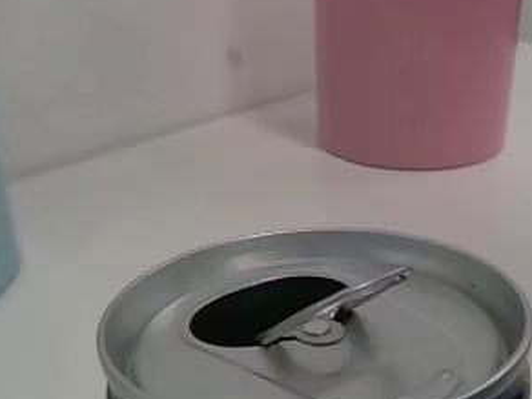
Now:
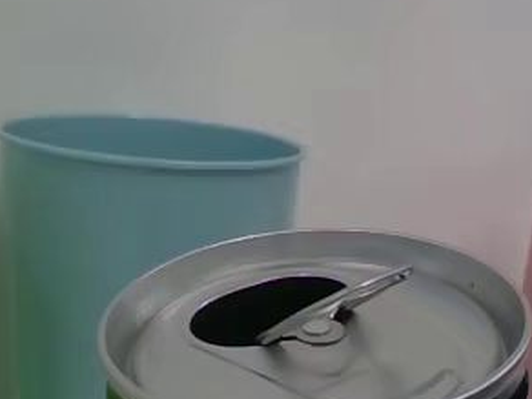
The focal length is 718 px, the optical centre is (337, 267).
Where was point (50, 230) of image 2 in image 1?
out of view
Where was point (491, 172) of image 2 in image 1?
out of view
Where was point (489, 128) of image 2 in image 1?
out of view
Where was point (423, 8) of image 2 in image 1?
out of view
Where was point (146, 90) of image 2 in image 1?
out of view
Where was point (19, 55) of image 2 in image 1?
out of view
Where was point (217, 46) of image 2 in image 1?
out of view
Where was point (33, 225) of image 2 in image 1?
out of view
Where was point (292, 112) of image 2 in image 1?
out of view
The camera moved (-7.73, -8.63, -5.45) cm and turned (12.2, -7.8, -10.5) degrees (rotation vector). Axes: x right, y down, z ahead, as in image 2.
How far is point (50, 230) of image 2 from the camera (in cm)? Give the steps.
Same point in image 1: out of view, so can't triangulate
Estimated depth ≈ 33.6 cm
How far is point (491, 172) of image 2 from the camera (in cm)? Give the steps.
Same point in image 1: out of view, so can't triangulate
Estimated depth ≈ 71.3 cm
